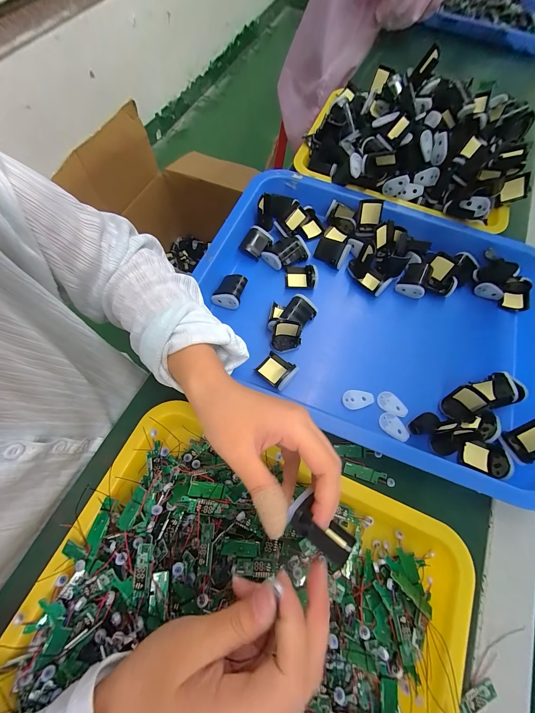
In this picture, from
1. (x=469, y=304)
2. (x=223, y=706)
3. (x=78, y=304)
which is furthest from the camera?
(x=469, y=304)

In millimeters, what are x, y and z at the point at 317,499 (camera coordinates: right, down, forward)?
(31, 88, 154)

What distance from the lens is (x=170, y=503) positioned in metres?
0.218

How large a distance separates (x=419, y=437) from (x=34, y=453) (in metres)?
0.357

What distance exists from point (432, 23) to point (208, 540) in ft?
3.466

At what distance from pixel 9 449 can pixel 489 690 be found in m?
0.427

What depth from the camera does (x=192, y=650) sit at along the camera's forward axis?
123mm

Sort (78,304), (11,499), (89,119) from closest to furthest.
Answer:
(11,499) → (78,304) → (89,119)

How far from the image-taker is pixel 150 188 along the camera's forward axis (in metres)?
1.034

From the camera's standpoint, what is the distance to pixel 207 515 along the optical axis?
0.738 ft

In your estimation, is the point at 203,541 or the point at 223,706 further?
the point at 203,541

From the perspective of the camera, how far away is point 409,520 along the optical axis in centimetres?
22.7

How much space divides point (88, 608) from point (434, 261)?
49.6cm

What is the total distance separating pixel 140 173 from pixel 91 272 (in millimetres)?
869

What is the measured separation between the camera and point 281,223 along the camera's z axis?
389 millimetres

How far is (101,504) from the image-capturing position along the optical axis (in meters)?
0.224

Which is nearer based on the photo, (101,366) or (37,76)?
(101,366)

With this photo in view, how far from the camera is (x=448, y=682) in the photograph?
18.1cm

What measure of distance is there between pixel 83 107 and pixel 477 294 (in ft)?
6.105

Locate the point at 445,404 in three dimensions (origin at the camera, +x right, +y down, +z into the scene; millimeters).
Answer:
(207, 58, 296)

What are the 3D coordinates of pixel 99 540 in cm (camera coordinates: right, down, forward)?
(-13.8, 15.3, 21.1)

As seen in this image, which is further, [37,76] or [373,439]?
[37,76]

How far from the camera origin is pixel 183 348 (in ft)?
0.697
